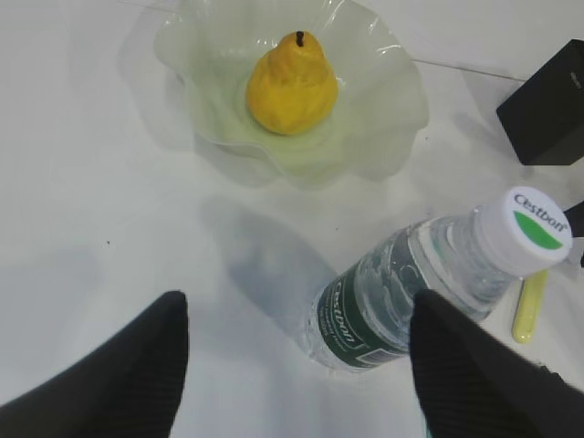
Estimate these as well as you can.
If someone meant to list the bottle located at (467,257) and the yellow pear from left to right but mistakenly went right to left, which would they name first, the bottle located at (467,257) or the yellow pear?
The bottle
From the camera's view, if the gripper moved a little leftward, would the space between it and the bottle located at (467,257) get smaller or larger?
Larger
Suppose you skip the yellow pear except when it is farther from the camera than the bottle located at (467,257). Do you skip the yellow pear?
No
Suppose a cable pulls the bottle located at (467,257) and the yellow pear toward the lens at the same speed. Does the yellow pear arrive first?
No
